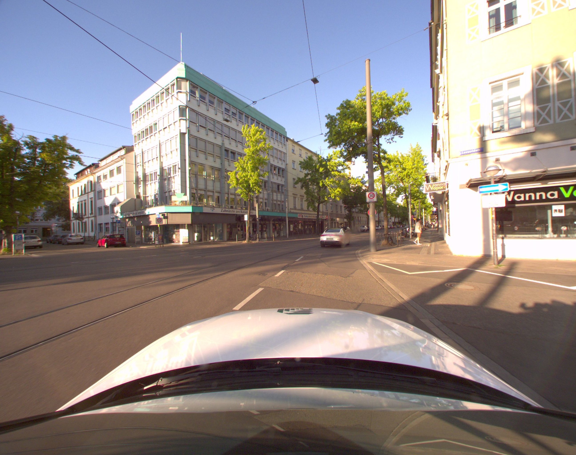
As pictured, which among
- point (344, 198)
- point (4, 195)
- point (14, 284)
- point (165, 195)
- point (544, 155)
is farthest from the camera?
point (344, 198)

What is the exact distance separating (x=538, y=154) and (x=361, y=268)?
28.2 feet

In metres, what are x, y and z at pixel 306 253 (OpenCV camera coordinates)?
(0.87, 1.59, 12.88)

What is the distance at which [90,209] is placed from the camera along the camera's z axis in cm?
4108

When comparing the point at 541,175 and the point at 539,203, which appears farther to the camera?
the point at 539,203

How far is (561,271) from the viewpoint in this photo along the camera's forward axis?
6.76m

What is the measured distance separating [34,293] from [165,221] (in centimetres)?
1713

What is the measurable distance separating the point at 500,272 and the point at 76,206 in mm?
65999

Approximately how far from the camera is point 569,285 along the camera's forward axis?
210 inches

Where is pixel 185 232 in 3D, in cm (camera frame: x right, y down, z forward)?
(-1153, 63, 2337)

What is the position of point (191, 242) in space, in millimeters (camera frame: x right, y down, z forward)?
(-11081, 1701, 23633)

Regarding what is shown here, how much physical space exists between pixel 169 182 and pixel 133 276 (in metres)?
22.0

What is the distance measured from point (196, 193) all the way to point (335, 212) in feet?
132

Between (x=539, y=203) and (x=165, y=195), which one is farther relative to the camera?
(x=165, y=195)

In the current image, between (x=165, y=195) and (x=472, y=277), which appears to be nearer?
(x=472, y=277)

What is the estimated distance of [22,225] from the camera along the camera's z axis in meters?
19.2

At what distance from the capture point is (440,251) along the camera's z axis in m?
11.5

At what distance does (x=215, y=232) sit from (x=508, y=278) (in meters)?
26.3

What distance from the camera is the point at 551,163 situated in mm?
8530

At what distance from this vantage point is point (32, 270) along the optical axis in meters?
9.43

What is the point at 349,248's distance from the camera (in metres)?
14.7

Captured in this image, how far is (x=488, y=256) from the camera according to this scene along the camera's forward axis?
31.0ft

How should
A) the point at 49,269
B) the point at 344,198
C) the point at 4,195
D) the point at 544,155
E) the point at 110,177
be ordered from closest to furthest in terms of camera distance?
the point at 544,155 → the point at 49,269 → the point at 4,195 → the point at 110,177 → the point at 344,198
